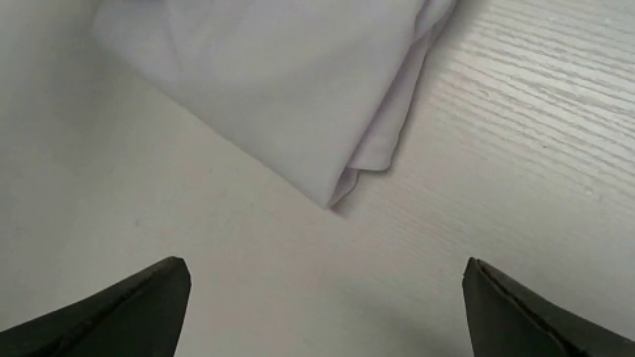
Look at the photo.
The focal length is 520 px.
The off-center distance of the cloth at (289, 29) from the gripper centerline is 1.3 in to the left.
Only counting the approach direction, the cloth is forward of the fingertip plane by 8.5 in.
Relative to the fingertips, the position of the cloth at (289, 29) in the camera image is higher.
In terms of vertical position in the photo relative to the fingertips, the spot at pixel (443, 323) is further down.
